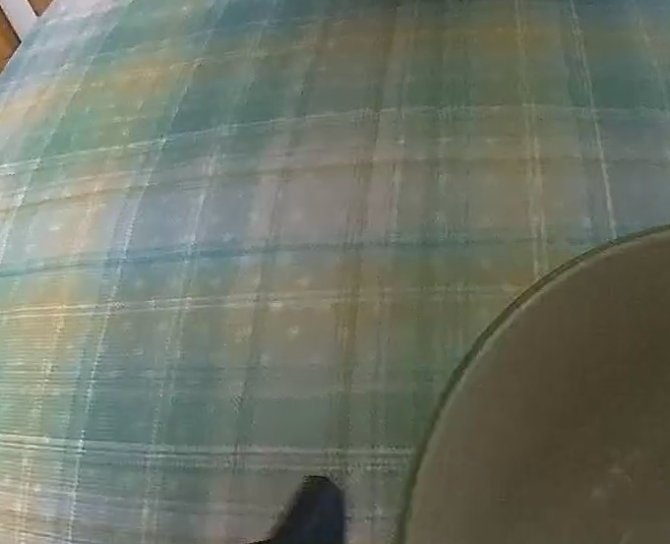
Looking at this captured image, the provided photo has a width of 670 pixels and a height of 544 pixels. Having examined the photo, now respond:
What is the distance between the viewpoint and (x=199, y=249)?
0.215 m

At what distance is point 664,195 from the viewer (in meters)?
0.183

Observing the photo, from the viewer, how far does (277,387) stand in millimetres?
180

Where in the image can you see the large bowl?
(665,429)

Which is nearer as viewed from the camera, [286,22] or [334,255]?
[334,255]

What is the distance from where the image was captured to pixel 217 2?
0.305 m

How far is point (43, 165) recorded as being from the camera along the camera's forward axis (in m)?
0.267

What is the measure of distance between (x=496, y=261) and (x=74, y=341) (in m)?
0.153

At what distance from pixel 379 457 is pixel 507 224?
0.279ft

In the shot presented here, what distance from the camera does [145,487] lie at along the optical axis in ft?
0.572

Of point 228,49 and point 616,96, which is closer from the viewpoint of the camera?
point 616,96

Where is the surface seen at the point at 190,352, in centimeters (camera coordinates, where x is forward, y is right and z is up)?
(19.4, -4.8, -2.5)

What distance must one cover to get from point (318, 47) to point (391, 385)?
0.162m

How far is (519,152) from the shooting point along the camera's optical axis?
0.204m

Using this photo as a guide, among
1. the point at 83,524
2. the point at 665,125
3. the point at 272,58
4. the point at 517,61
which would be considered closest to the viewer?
the point at 83,524

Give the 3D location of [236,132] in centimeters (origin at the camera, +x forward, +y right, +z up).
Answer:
(24.2, -4.2, 5.6)

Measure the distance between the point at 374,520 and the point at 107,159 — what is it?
0.628ft

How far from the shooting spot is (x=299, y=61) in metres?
0.258
